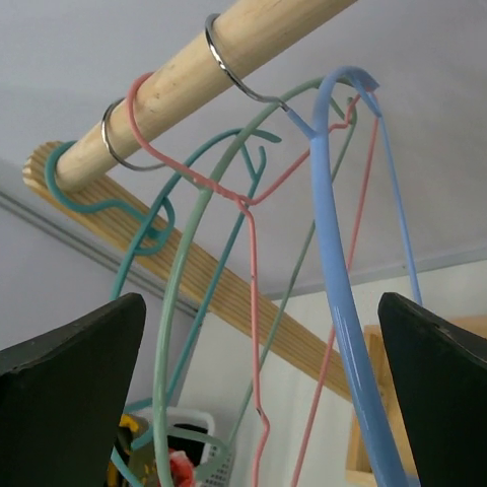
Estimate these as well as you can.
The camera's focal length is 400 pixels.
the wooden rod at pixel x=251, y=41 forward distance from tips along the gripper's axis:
10 cm
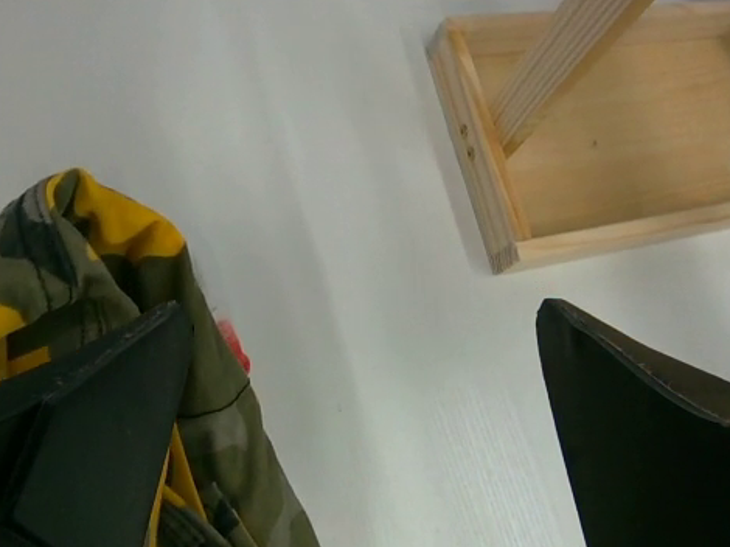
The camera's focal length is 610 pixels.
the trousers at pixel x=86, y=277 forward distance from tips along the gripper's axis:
3 cm
